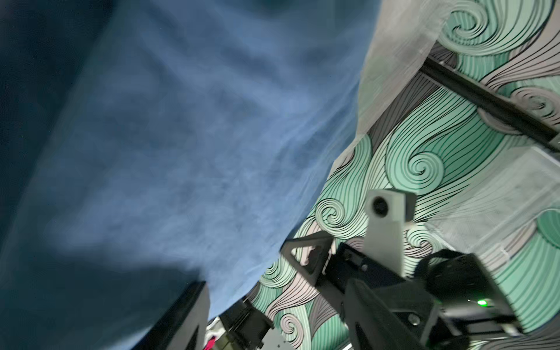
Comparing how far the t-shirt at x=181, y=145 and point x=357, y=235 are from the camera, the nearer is the t-shirt at x=181, y=145.
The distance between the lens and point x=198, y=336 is 8.3 centimeters.
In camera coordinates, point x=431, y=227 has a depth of 54.8 centimeters.
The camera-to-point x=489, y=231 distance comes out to 49.7 centimeters.
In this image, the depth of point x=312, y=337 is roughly 76.5 centimeters.
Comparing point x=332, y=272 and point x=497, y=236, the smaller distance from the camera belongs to point x=332, y=272.
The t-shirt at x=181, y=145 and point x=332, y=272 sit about 26.1 centimeters from each other.
